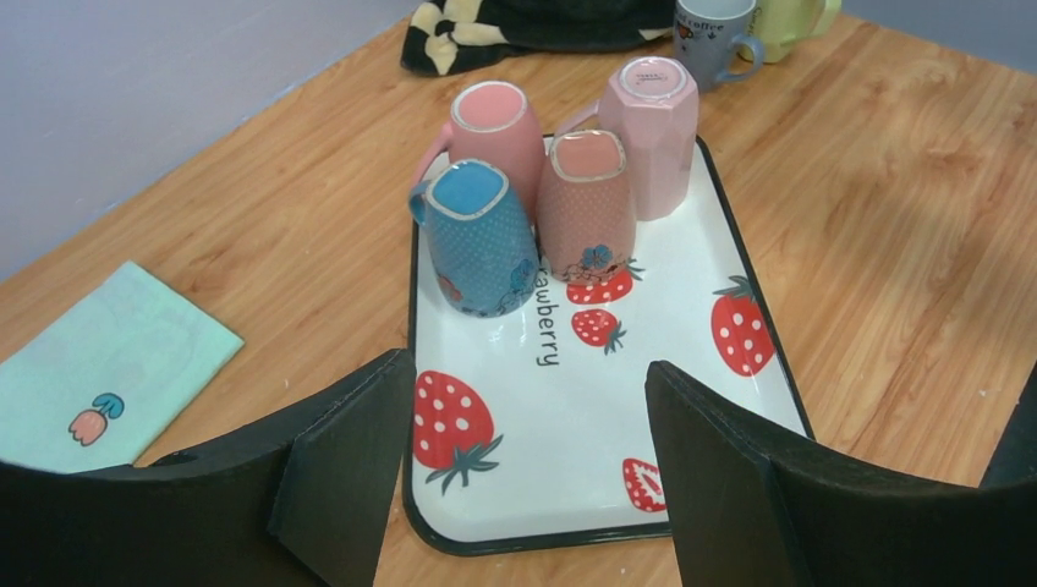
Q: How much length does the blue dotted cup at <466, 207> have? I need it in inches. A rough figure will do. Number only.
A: 5
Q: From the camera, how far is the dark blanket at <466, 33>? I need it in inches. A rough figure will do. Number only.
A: 23
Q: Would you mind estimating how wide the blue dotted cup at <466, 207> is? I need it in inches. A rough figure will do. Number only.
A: 3
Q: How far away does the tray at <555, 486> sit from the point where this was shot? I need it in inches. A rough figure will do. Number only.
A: 14
